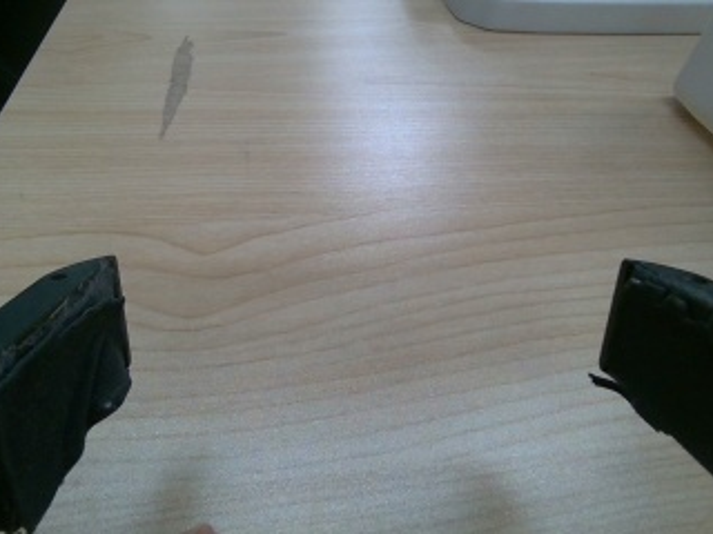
Question: From this vantage point, how far off is the spot at pixel (511, 134)?
Answer: The distance from the camera to the spot at pixel (511, 134) is 21.4 cm.

Question: Who is nearer to the camera, the table near (344, 201) or the spot at pixel (444, 334)?
Answer: Out of the table near (344, 201) and the spot at pixel (444, 334), closest to the camera is the spot at pixel (444, 334).

Question: What's the straight distance from the table near (344, 201) over to the spot at pixel (665, 61)?
Answer: The distance from the table near (344, 201) to the spot at pixel (665, 61) is 21.8 cm.

Question: Work out how far the spot at pixel (72, 110) is from the camera's viewpoint.
Answer: Relative to the camera, the spot at pixel (72, 110) sits at a depth of 19.7 cm.

Question: how far away is the spot at pixel (665, 61) from the camera in this shot
Answer: From the viewpoint of this photo, the spot at pixel (665, 61) is 27.6 cm away.

Question: how about the spot at pixel (700, 248), is it farther than 7.9 cm from the camera
Answer: Yes.

Question: At what distance from the camera does the spot at pixel (281, 176) appear?
Answer: The camera depth at the spot at pixel (281, 176) is 18.1 cm.

Question: What is the depth value of the spot at pixel (591, 403)?
Answer: From where the picture was taken, the spot at pixel (591, 403) is about 13.1 cm away.

